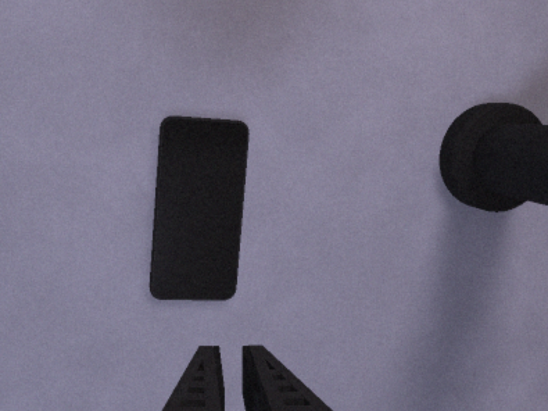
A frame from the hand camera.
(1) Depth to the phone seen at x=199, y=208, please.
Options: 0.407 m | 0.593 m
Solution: 0.407 m
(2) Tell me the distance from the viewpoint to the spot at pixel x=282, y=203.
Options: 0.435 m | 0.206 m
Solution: 0.435 m
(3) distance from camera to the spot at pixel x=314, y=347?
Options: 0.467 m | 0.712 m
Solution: 0.467 m
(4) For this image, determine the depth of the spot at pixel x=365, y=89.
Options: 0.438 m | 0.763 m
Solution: 0.438 m
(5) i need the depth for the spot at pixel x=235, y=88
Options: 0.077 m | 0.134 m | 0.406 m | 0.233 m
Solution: 0.406 m
